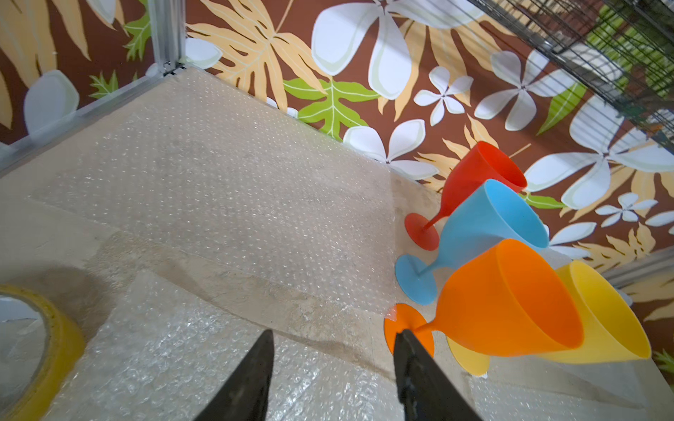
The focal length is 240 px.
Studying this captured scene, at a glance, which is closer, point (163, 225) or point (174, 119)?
point (163, 225)

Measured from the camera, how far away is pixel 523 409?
0.317m

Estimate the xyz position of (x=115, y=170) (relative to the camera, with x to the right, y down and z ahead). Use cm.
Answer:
(-24.9, -4.2, 26.7)

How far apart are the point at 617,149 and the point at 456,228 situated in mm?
458

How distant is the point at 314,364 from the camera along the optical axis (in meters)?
0.240

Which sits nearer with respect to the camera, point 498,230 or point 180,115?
point 498,230

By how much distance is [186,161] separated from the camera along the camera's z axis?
313 millimetres

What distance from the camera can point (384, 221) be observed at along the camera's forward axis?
1.342ft

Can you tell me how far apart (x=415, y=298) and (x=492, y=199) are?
0.161m

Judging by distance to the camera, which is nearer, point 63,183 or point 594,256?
point 63,183

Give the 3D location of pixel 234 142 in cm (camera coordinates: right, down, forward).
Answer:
(-15.8, -9.8, 36.6)

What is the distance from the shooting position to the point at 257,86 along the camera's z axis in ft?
1.583

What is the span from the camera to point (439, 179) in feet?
1.846

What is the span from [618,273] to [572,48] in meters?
0.739

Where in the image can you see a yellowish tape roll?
(34, 349)

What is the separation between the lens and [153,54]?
430 mm

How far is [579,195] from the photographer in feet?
1.758

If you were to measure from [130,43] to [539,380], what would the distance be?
2.607 feet
